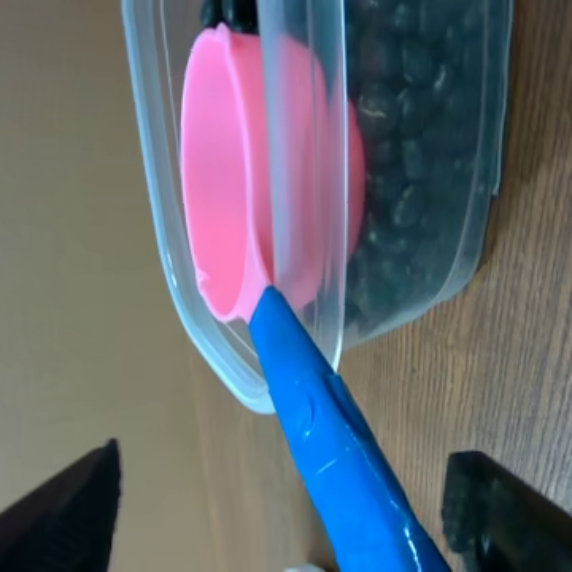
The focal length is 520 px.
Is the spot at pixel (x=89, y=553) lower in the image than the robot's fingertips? yes
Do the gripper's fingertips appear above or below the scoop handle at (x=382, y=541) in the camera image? above
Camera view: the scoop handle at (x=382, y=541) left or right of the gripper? right
